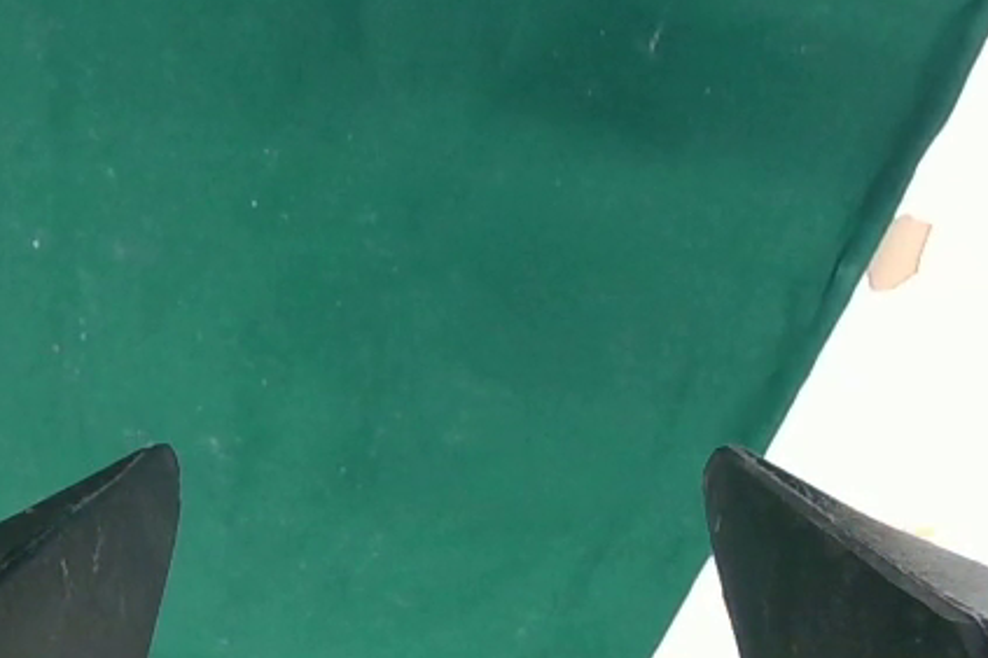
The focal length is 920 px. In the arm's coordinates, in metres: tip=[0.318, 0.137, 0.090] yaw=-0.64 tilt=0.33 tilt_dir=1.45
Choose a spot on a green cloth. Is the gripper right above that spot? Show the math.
Green cloth: pixel (426, 148)
Going straight down, the gripper lands at: (497, 247)
Gap right in the image: about -0.017 m
Gap up in the image: about 0.024 m
Image right, in the arm's axes = (cos(yaw), sin(yaw)) = (cos(-0.64), sin(-0.64)) = (0.802, -0.597)
Image up, in the arm's axes = (-sin(yaw), cos(yaw)) = (0.597, 0.802)
Move = gap right * image right + gap up * image up = -0.017 * (0.802, -0.597) + 0.024 * (0.597, 0.802) = (0.001, 0.029) m
Target = tip + move = (0.318, 0.137) + (0.001, 0.029) = (0.319, 0.166) m
Length of the move = sqrt(0.001^2 + 0.029^2) = 0.029 m
Lined up (within 0.02 m)? 0.029 >= 0.02, so no
